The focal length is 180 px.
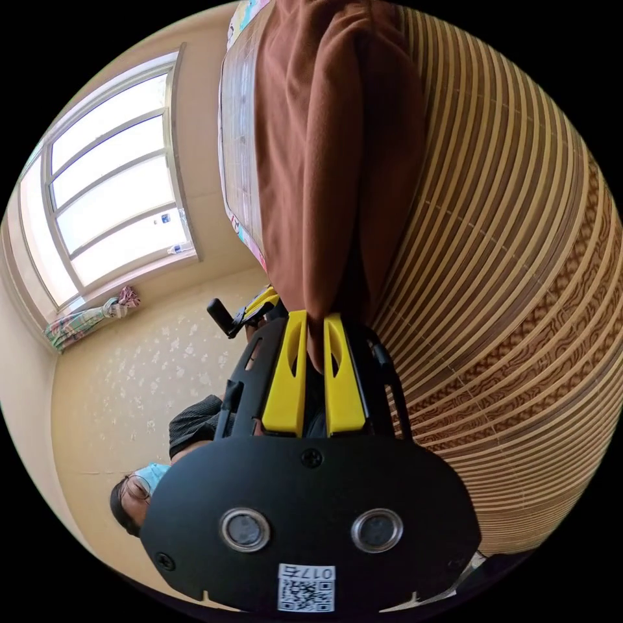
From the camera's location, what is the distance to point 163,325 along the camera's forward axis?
1300 millimetres

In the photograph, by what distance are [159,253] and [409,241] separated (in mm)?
2042

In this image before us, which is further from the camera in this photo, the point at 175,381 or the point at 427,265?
the point at 175,381

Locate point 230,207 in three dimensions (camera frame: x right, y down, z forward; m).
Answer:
(-0.371, -0.530, 0.723)

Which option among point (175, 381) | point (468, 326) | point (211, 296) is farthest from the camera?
point (211, 296)

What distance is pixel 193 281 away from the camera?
1580 millimetres

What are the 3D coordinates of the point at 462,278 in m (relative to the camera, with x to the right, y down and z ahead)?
(0.095, -0.025, 0.085)

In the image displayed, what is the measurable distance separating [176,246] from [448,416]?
1.995 metres

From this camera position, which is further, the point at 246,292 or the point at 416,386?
the point at 246,292

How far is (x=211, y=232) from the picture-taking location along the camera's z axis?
1349 millimetres

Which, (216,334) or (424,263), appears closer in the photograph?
(424,263)

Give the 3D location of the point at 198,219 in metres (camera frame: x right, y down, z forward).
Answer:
(-0.915, -0.825, 1.206)

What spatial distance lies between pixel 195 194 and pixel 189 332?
1110 mm

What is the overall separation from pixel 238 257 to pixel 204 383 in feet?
3.973

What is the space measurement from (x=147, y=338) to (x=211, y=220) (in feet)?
3.816

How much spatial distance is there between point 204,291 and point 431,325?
1849 millimetres

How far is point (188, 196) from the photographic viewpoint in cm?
103.3

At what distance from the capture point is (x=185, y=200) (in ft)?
3.411

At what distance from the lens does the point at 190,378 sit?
1.040 m

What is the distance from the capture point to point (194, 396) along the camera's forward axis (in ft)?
3.157

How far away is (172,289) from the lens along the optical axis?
1.504 m

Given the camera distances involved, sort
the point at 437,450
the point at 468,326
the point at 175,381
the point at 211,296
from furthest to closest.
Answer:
1. the point at 211,296
2. the point at 175,381
3. the point at 437,450
4. the point at 468,326

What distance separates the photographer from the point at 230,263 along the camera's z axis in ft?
5.448
